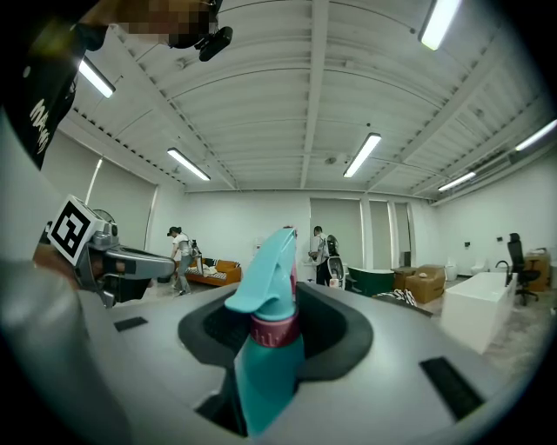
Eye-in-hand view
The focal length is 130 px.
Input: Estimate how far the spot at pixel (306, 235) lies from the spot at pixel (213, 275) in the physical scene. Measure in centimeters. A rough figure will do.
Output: 248 cm
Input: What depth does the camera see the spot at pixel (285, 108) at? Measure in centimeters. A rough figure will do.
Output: 142 cm
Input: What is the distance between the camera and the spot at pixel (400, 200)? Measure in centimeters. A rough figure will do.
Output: 318 cm
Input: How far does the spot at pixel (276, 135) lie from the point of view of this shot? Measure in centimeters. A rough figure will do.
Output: 191 cm
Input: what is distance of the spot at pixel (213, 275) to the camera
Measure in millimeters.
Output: 2731 mm
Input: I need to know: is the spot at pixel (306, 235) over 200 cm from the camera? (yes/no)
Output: Yes
